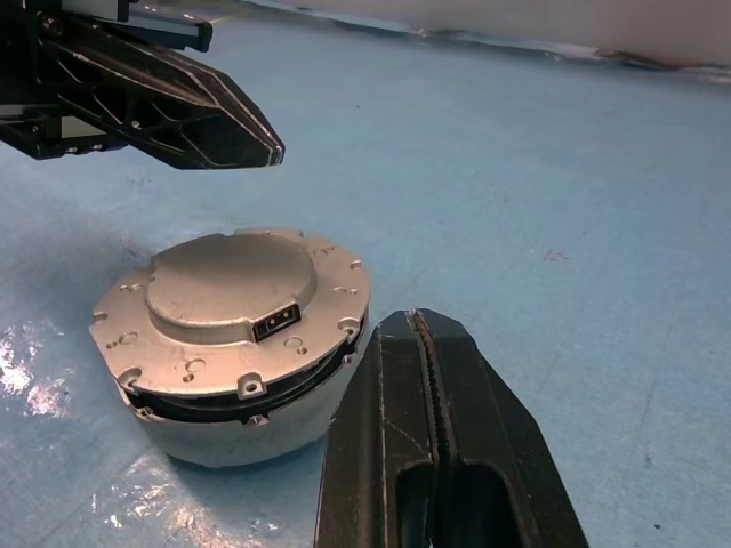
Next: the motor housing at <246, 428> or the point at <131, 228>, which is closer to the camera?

motor housing at <246, 428>

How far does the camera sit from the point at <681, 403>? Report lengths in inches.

6.2

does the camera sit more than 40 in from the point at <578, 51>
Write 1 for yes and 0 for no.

0

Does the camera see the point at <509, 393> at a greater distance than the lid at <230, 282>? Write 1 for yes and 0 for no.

0

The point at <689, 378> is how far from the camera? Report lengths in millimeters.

164

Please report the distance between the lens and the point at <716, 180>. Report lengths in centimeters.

26.9

